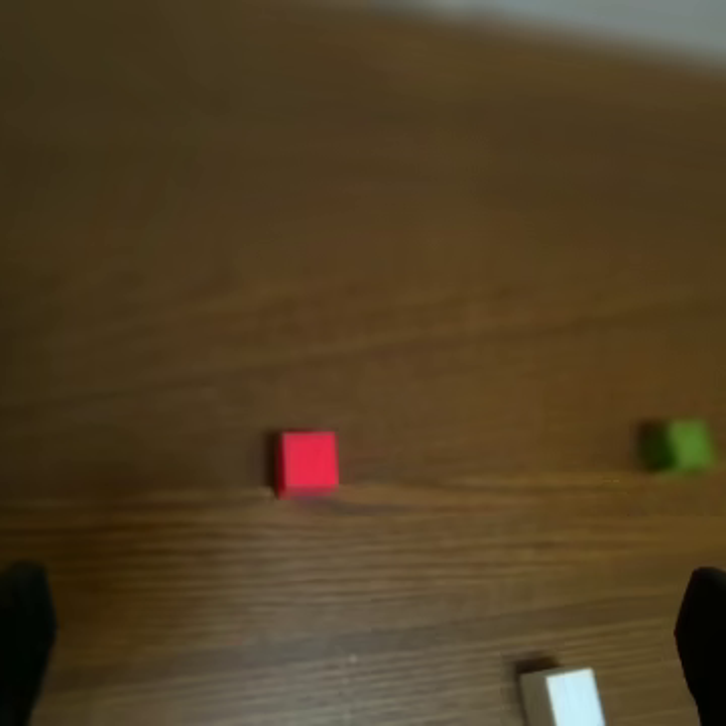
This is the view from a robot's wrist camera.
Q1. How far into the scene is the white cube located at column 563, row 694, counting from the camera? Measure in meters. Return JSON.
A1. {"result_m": 0.312}

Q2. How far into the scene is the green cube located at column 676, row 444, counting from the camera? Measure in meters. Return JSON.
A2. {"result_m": 0.387}

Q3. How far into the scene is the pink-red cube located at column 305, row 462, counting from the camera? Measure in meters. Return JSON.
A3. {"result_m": 0.320}

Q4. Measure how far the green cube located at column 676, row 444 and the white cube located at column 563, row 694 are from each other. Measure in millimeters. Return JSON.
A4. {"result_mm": 162}

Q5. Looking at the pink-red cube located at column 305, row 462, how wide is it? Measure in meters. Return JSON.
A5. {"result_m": 0.029}

